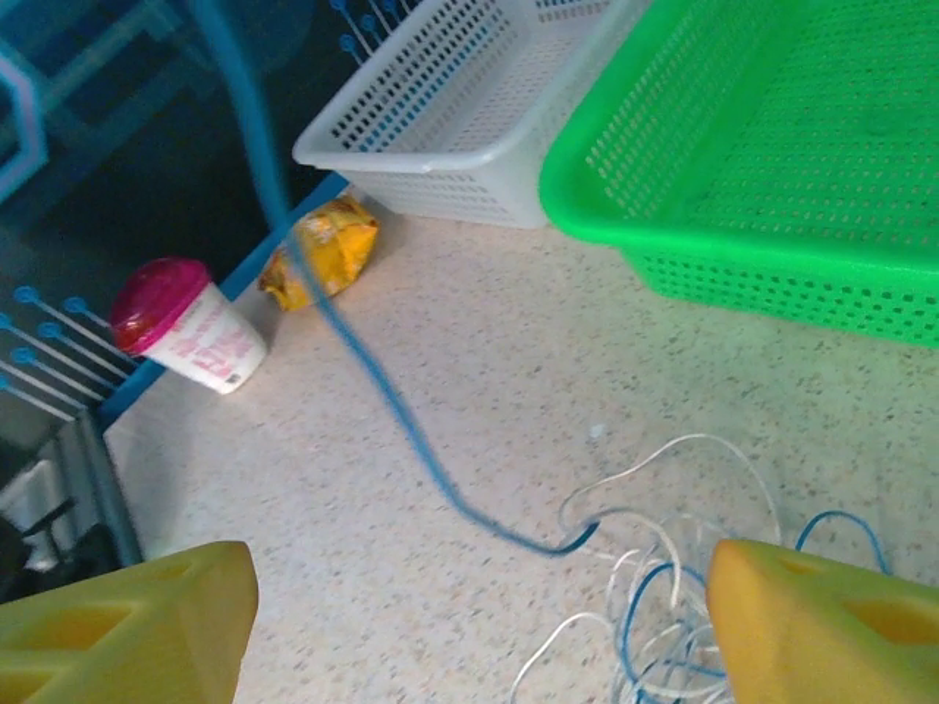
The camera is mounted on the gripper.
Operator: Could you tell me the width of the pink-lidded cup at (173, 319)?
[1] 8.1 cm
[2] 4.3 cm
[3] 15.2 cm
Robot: 1
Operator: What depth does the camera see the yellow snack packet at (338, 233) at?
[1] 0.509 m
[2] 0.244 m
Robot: 1
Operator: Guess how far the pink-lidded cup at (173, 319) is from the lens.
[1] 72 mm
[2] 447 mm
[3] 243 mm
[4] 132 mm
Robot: 2
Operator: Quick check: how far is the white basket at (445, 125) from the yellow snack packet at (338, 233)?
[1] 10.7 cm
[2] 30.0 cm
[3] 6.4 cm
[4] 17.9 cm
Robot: 4
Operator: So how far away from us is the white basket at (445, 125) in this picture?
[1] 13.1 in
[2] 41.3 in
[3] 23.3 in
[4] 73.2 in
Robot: 3
